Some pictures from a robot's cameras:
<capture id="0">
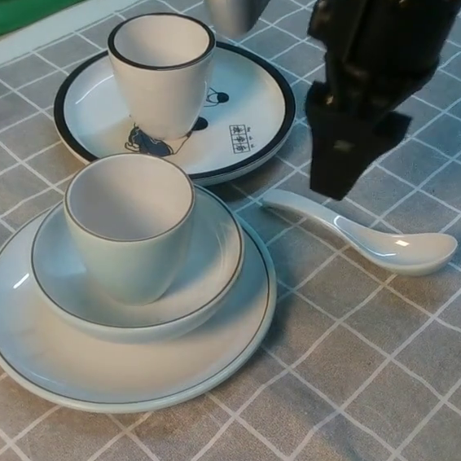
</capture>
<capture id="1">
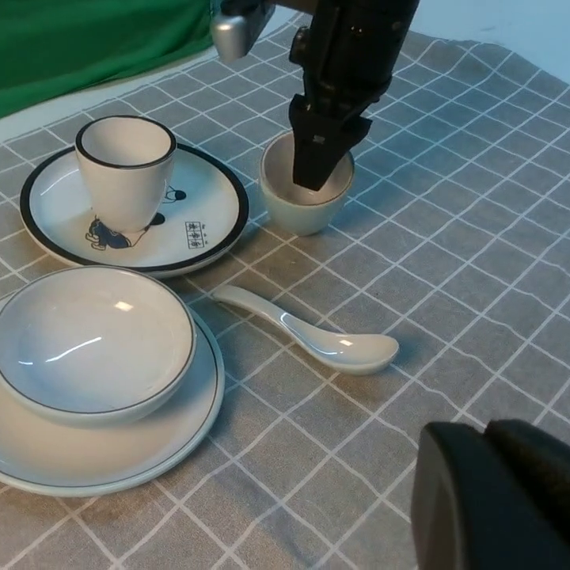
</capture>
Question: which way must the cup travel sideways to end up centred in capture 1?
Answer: right

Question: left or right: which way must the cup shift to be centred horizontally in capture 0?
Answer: right

